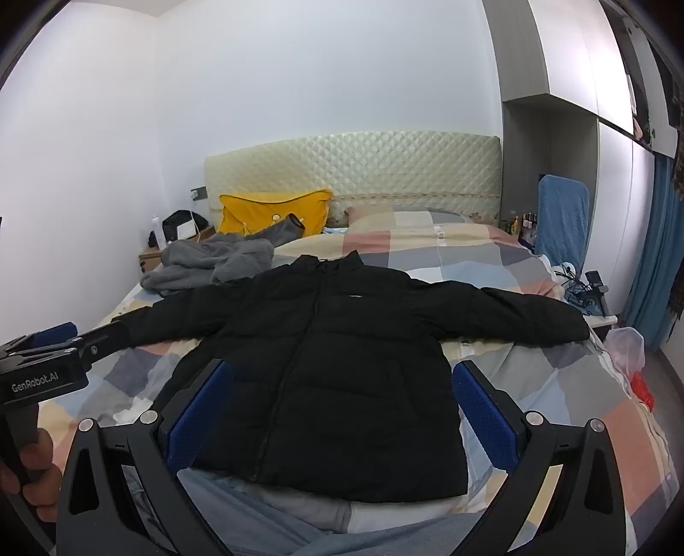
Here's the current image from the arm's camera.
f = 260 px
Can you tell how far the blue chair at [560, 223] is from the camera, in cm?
84.2 cm
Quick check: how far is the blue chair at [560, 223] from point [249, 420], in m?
1.324 m
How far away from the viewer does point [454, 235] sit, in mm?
974 mm
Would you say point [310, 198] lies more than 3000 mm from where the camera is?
No
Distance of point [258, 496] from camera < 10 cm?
No
